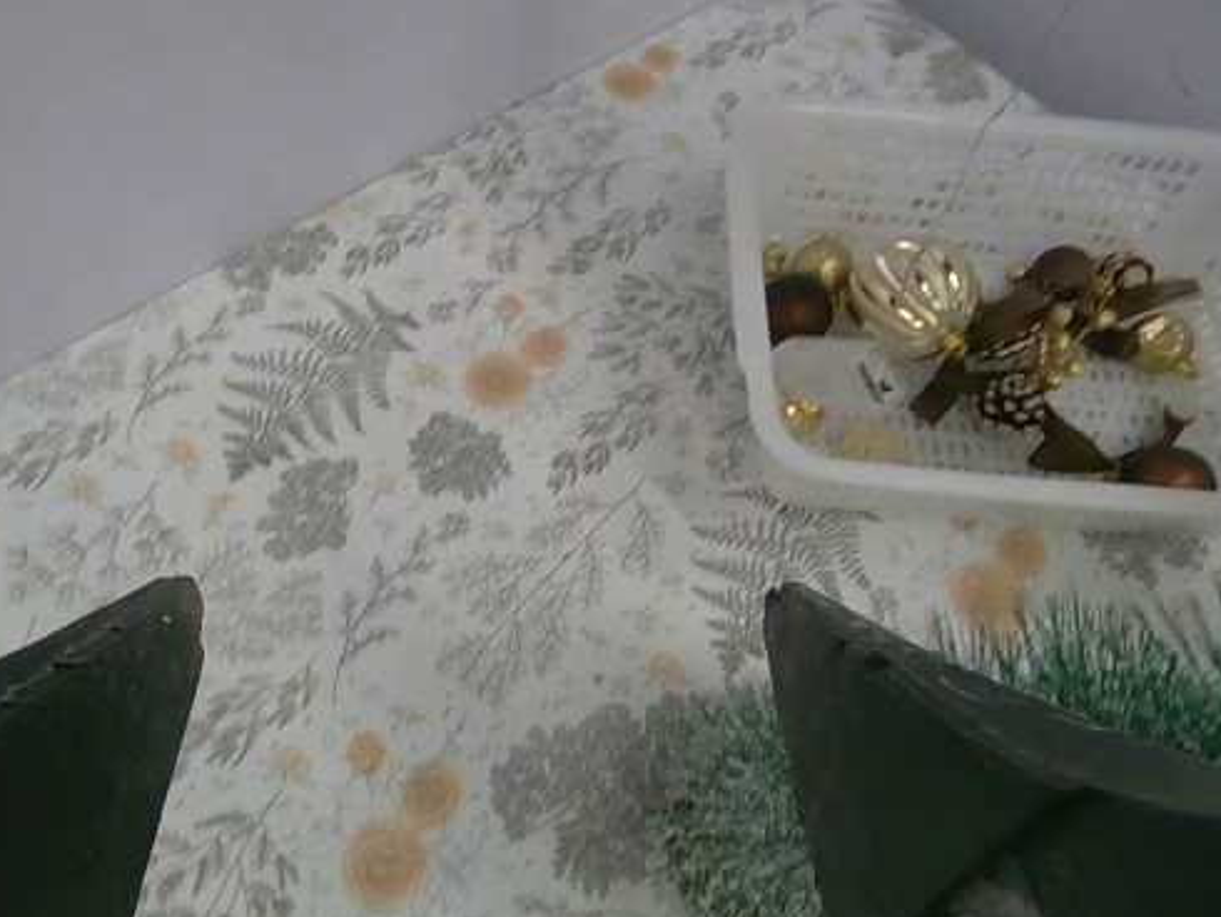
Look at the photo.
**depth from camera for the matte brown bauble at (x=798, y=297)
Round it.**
Roughly 59 cm.

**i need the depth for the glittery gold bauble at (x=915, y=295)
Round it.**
Roughly 56 cm.

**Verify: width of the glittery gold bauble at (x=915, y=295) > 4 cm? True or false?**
True.

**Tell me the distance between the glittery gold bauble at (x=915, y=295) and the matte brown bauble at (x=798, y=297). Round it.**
Roughly 7 cm.

